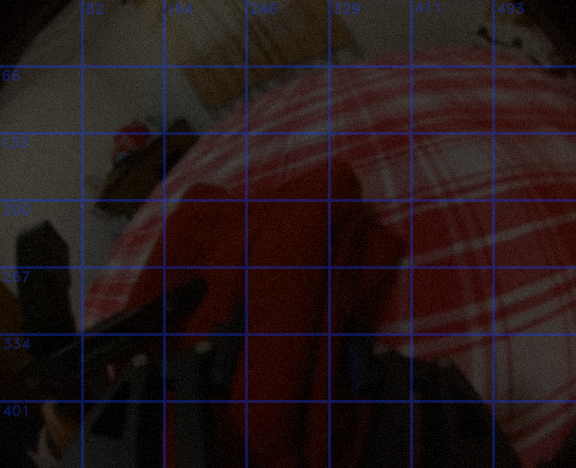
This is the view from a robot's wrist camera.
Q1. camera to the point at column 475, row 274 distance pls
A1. I'd say 91 mm.

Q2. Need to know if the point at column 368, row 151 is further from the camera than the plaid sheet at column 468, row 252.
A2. yes

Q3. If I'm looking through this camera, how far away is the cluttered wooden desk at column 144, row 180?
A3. 1442 mm from the camera.

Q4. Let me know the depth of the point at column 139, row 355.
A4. It's roughly 65 mm from the lens.

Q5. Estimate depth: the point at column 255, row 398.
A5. I'd say 63 mm.

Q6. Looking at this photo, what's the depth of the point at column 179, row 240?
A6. Close to 170 mm.

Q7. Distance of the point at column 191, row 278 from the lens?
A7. It's about 151 mm away.

